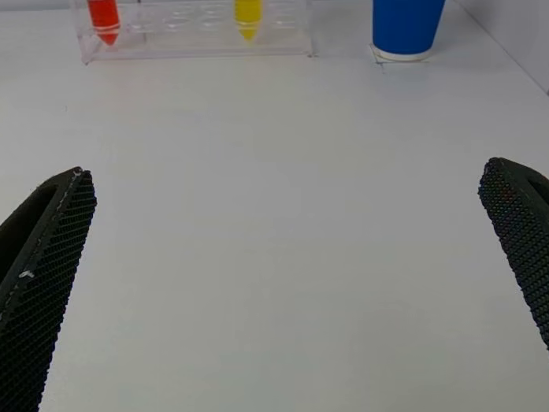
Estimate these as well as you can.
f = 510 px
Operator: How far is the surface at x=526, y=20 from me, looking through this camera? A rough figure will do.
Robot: 486mm
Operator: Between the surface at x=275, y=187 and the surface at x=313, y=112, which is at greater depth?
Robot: the surface at x=313, y=112
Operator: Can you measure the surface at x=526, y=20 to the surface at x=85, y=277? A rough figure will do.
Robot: 449mm
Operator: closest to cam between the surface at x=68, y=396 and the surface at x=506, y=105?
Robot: the surface at x=68, y=396
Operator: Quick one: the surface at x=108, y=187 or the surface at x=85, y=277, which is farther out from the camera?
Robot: the surface at x=108, y=187
